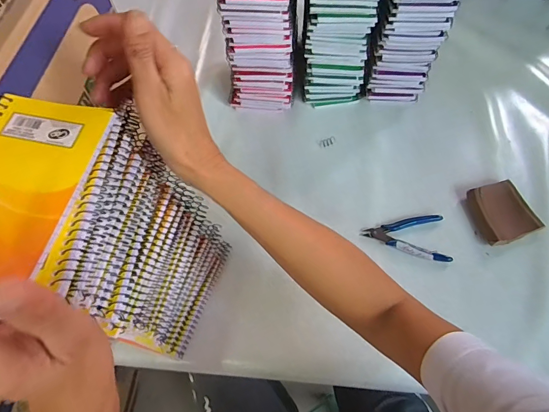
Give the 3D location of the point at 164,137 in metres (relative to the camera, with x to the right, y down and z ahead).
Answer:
(-0.080, -0.051, 0.277)

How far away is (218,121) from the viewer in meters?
0.63

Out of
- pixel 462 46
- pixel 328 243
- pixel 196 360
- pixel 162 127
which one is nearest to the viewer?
pixel 162 127

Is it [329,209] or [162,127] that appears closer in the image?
[162,127]

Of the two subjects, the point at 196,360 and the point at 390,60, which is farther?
the point at 390,60

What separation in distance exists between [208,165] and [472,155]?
19.21 inches

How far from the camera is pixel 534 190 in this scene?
1.775 ft

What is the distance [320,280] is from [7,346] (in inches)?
8.87

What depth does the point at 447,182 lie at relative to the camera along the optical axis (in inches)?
22.41

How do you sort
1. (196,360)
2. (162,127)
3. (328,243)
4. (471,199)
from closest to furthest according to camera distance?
(162,127), (328,243), (196,360), (471,199)

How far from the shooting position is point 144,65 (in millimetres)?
264

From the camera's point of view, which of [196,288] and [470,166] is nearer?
[196,288]

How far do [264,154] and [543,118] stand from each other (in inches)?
19.28

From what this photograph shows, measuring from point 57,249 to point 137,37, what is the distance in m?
0.15

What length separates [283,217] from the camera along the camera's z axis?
319 millimetres

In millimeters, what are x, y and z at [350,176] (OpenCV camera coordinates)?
(122, -47, 580)

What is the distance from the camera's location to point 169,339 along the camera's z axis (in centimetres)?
42.8

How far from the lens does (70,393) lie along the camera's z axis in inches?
8.50

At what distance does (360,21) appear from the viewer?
1.620ft

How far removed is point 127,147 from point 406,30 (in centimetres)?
42.1

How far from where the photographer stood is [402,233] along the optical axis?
52.1 cm

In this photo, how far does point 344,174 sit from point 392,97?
17.1 centimetres

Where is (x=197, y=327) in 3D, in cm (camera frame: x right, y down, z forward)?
(-9.6, 15.2, 46.9)
